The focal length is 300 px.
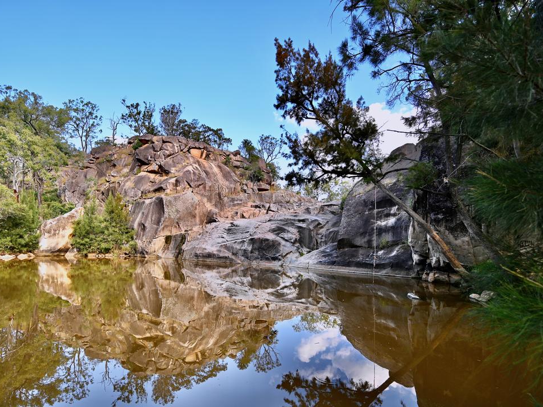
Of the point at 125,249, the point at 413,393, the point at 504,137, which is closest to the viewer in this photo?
the point at 504,137

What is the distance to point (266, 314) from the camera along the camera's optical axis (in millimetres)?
5948

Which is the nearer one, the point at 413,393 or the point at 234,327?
the point at 413,393

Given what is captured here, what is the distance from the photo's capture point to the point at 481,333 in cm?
501

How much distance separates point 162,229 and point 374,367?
1932 cm

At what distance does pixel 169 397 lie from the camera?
9.26ft

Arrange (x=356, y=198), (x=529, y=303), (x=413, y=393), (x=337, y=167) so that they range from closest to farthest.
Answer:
(x=529, y=303)
(x=413, y=393)
(x=337, y=167)
(x=356, y=198)

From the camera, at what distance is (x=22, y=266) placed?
12.2 meters

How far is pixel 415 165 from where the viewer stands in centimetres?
757

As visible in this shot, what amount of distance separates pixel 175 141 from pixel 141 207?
28.1 feet

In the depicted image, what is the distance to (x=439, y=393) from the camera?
2999 millimetres

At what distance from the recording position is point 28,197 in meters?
18.2

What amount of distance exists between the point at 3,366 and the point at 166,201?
61.8ft

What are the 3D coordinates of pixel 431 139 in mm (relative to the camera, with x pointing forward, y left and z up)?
(7776, -3822, 1556)

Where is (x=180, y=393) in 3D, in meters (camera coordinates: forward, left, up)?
(2.90, 0.92, -1.89)

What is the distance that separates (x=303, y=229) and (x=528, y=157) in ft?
51.8

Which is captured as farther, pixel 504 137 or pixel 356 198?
pixel 356 198

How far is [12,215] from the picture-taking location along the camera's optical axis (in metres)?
15.9

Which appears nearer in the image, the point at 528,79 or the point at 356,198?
the point at 528,79

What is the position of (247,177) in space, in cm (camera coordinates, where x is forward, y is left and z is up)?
(3140, 269, 276)

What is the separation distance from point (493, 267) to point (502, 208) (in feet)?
3.21

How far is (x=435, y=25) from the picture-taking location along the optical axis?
385cm

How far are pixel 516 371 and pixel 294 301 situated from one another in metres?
4.33
